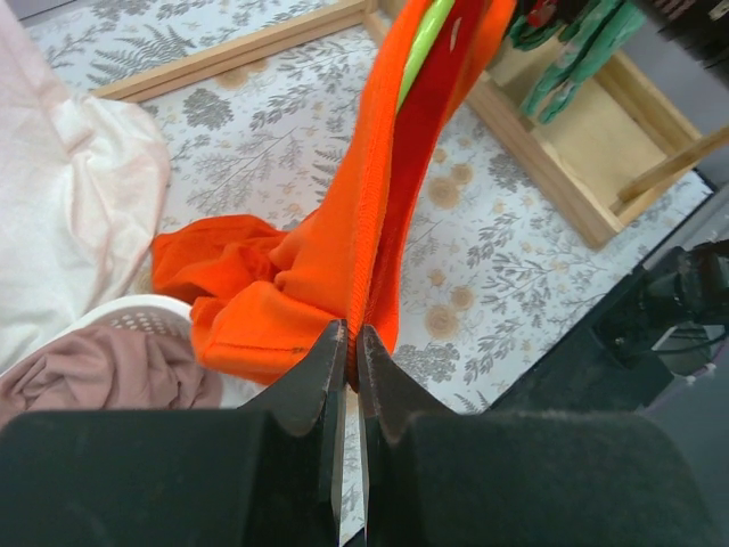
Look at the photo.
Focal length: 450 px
Comparing pixel (125, 309) with pixel (474, 101), the object at greater depth is pixel (474, 101).
From the lens, pixel (467, 138) is about 24.2 inches away.
The vector from pixel (160, 52) to pixel (486, 308) has a length of 20.7 inches.
In camera coordinates, pixel (160, 52) has a depth of 22.3 inches.
The image puts pixel (486, 308) at a depth of 21.5 inches.
